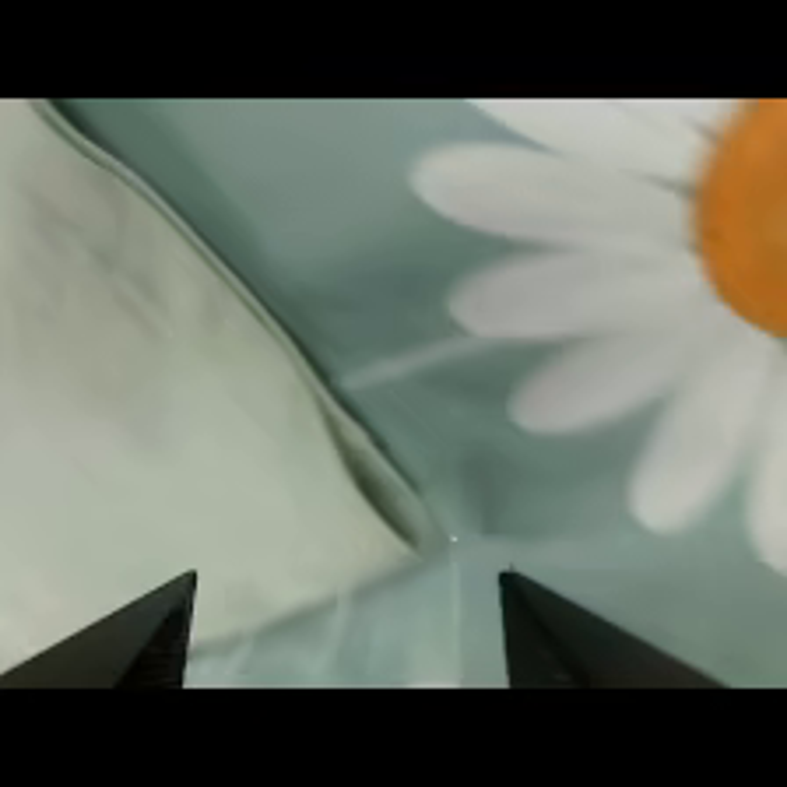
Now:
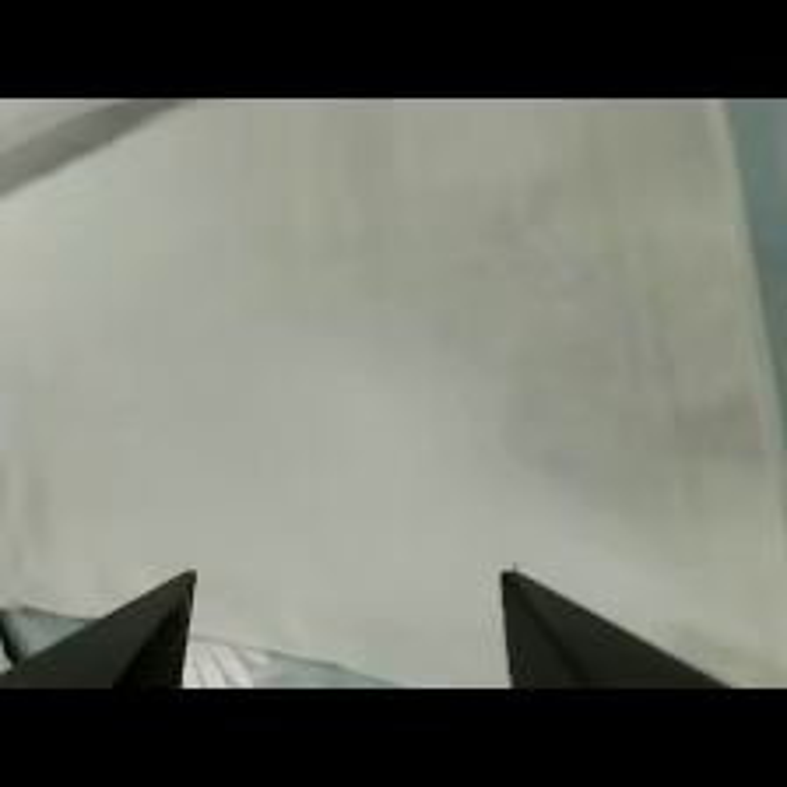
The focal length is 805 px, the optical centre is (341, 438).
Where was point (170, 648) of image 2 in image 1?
on the gripper
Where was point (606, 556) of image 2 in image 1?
[196, 373]
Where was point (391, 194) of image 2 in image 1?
out of view
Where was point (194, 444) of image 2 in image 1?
out of view
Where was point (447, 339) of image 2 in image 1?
out of view
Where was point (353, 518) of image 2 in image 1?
out of view
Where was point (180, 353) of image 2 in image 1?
out of view
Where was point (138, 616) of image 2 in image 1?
on the gripper
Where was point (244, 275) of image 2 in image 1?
out of view
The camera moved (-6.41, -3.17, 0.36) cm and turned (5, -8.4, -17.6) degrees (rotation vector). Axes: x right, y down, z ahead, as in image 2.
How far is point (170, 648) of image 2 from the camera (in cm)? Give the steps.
Match in image 1: it moves with the camera, so can't triangulate
Depth by eye ≈ 17.5 cm
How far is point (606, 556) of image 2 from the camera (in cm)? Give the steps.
Match in image 1: (196, 373)
Lens distortion: small
With the camera's turn undone = (196, 373) rotated by (-5, 8.4, 17.6) degrees = (329, 421)
Parallax in x = 329 - 606 = -277 px
Pixels from centre = 329 - 341 = -12 px
Depth = (focal length × move right - pixels from centre × move ahead) / parallax = (805 × (-6.41) - (-12) × 0.36) / (-277) = (-5160.05 - (-4.32)) / (-277) = -5155.73 / (-277) = 18.6 cm
